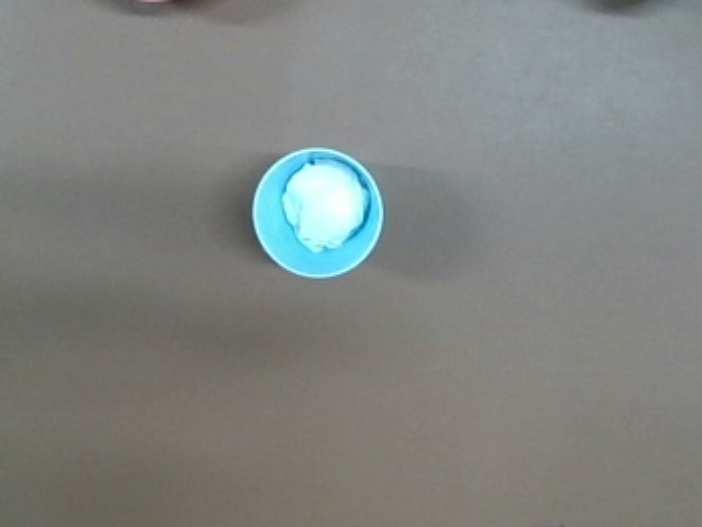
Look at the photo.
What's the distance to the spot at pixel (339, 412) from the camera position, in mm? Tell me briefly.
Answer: The depth of the spot at pixel (339, 412) is 563mm.
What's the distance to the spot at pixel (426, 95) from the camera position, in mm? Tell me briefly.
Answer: The depth of the spot at pixel (426, 95) is 518mm.
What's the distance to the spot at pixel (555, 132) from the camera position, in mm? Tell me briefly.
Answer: The depth of the spot at pixel (555, 132) is 517mm.
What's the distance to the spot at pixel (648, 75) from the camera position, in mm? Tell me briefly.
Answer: The depth of the spot at pixel (648, 75) is 507mm.
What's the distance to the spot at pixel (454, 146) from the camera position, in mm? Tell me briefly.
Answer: The depth of the spot at pixel (454, 146) is 523mm.
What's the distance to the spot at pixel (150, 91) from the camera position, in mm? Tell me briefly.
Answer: The depth of the spot at pixel (150, 91) is 528mm.
